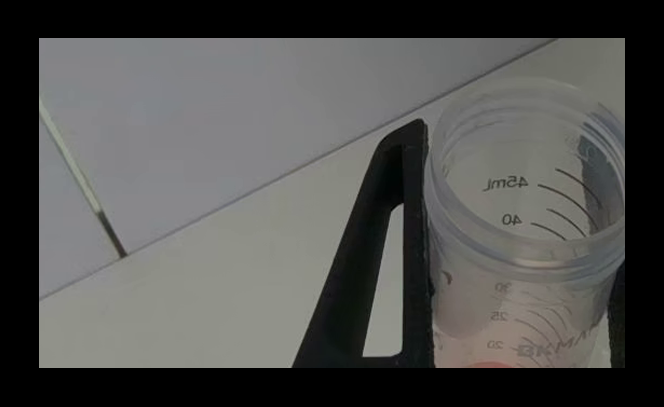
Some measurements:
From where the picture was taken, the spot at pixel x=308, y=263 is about 15.5 inches away.
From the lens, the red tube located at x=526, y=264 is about 3.6 inches away.
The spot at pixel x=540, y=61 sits 18.4 inches from the camera.
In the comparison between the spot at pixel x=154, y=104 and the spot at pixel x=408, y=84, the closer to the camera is the spot at pixel x=154, y=104.
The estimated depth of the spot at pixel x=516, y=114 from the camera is 4.4 inches.
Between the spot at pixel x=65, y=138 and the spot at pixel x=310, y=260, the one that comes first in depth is the spot at pixel x=65, y=138.
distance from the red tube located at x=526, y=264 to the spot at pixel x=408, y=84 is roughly 13.6 inches
